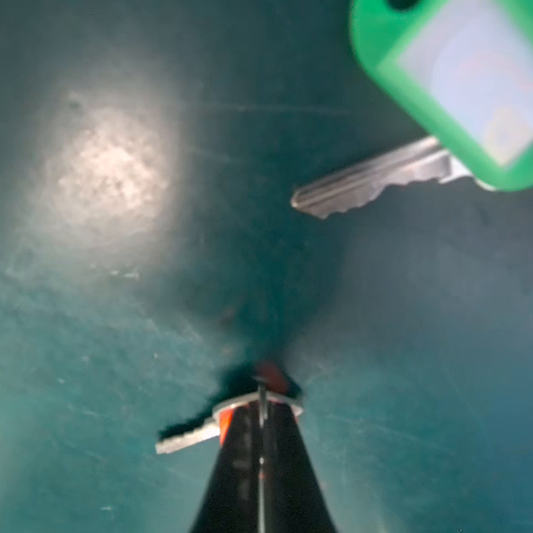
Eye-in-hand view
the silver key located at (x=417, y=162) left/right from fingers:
1.1 inches right
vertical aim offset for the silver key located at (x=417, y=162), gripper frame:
2.6 inches up
